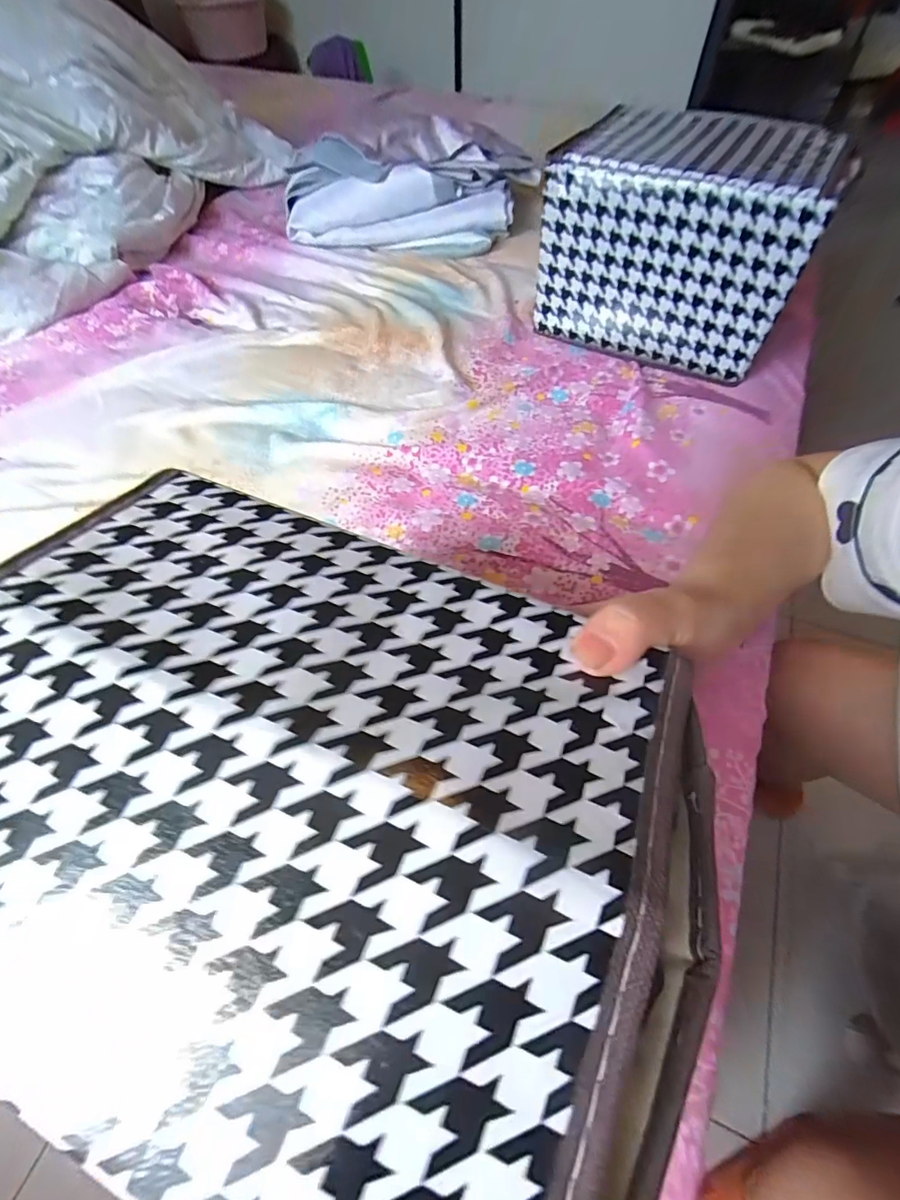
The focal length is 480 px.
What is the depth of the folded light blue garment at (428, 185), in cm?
73.6
